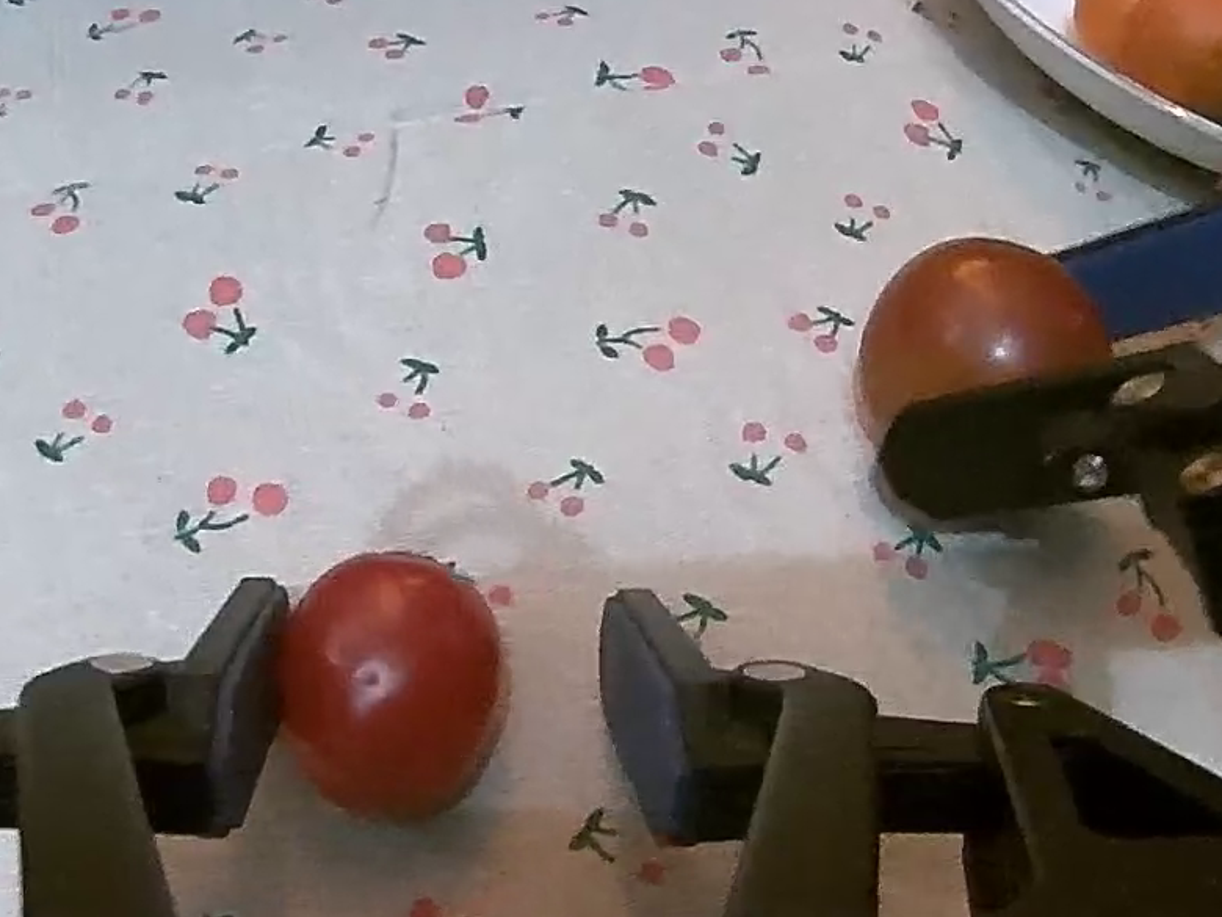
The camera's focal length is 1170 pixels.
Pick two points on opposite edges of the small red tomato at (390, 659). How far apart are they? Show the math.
True size ≈ 3.4 cm
Edge pixels: (390, 552), (390, 820)
Size in pixels = 820 - 552 = 268 px
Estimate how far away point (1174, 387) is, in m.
0.123
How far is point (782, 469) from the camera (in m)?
0.189
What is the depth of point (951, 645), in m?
0.166
